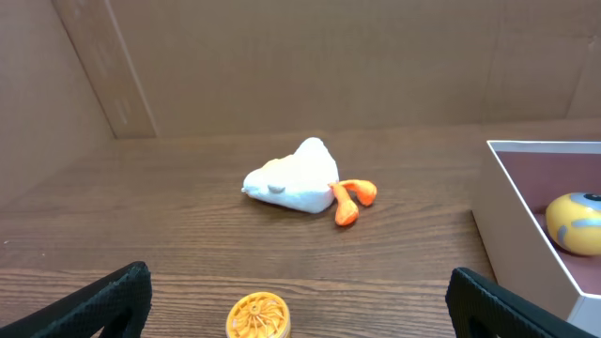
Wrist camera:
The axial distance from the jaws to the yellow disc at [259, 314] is 99 millimetres.
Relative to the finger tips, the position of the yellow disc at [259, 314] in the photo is lower.
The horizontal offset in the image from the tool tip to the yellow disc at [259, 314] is 34 millimetres to the left.
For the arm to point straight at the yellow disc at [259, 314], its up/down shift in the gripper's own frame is 141 millimetres down.
